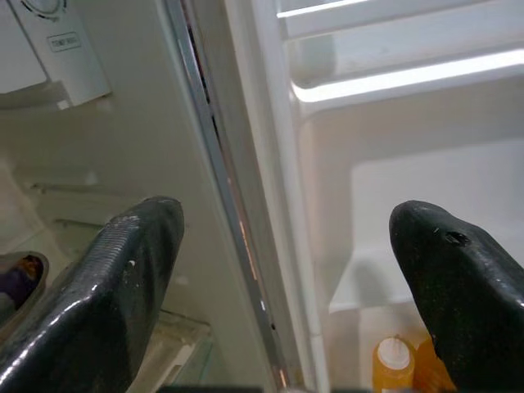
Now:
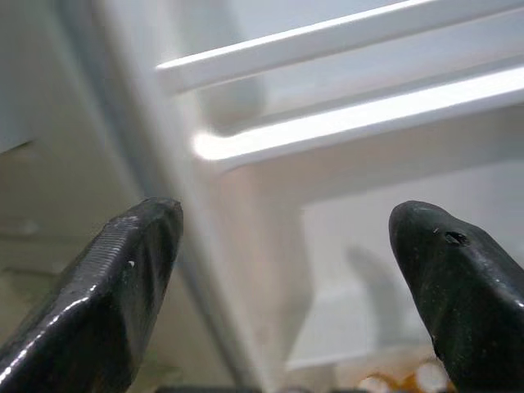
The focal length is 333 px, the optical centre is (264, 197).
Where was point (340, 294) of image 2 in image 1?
[372, 254]
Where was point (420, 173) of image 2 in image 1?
[459, 142]
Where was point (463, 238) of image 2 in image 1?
on the gripper
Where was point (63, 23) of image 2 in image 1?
out of view
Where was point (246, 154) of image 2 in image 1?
[320, 105]
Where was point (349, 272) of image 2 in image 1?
[382, 234]
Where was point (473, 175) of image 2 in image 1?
[507, 146]
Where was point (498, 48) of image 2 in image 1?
out of view
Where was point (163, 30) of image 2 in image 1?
out of view
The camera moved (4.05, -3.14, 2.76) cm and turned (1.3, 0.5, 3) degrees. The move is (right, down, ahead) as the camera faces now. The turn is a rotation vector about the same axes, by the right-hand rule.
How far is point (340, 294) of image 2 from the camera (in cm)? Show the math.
Same point in image 1: (372, 254)
Lens distortion: small
With the camera's turn undone = (372, 254) rotated by (-1.3, -0.5, -3) degrees = (372, 256)
Disparity in y = 256 - 294 = -38 px
Pixels from centre = 256 - 197 = 59 px
Depth = (focal length * move down - pixels from centre * move ahead) / disparity = (333 * (-3.14) - 59 * 2.76) / (-38) = (-1045.62 - 162.84) / (-38) = -1208.46 / (-38) = 31.8 cm
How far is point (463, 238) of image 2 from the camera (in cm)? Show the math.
Same point in image 1: it moves with the camera, so can't triangulate
Depth by eye ~ 7.0 cm
